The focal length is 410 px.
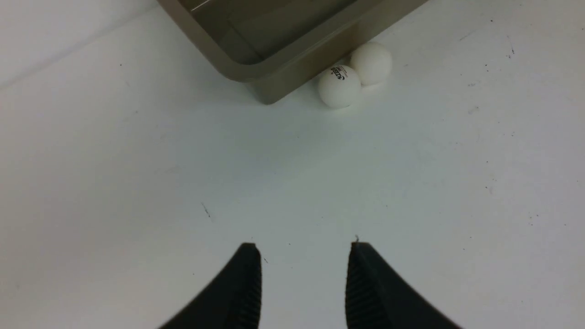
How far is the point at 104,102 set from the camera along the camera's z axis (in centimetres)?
43.3

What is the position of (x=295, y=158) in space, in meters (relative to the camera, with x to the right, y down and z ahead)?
(0.001, -0.010, 0.384)

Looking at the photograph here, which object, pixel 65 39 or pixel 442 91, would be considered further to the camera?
pixel 65 39

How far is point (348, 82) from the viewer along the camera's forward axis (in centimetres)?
37.4

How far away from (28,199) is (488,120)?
43.6 cm

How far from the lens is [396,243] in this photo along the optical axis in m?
0.341

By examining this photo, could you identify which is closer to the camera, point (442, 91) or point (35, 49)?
point (442, 91)

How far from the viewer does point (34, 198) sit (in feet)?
1.275

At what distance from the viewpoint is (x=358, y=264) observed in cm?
10.2

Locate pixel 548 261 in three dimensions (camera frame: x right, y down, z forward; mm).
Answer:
(199, 72, 325)

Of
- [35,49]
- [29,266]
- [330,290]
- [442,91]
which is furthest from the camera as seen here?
[35,49]

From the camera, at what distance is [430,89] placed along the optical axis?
40.5cm

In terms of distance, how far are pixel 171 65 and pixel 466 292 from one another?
0.361 meters

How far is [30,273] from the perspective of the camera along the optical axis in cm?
35.6

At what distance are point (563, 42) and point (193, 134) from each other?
1.256 feet

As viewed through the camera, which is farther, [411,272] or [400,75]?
[400,75]

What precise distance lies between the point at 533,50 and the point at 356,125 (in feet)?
0.648

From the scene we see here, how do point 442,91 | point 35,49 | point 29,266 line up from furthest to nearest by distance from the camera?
1. point 35,49
2. point 442,91
3. point 29,266

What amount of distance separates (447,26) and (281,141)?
0.220 metres

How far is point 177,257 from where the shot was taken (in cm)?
35.1

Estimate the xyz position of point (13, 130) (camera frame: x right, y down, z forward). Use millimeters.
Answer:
(-290, -40, 427)

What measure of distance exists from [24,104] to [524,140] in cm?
50.0

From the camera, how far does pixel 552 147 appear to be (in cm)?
36.7
